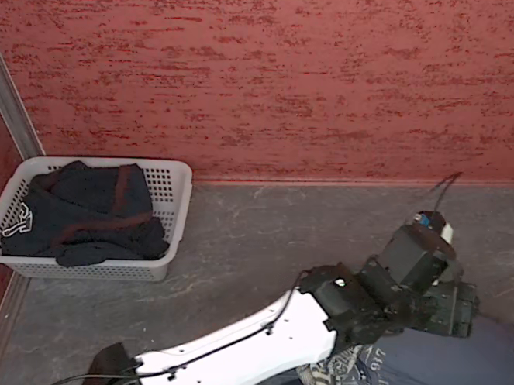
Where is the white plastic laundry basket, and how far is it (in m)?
(78, 217), 1.070 m
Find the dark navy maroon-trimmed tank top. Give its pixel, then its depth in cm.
(78, 214), 107.5 cm
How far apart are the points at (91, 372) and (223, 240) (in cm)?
66.0
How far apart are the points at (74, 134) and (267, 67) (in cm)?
44.1
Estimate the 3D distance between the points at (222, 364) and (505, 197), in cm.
94.1
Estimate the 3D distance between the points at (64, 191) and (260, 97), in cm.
42.4
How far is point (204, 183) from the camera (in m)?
1.26
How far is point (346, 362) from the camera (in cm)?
90.6
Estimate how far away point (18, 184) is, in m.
1.11
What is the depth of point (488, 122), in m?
1.15
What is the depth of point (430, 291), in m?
0.68
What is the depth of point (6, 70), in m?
1.05
